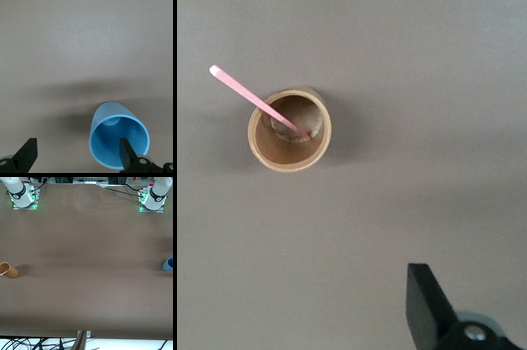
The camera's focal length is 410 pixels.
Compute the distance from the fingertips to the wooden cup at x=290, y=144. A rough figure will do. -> 342 millimetres
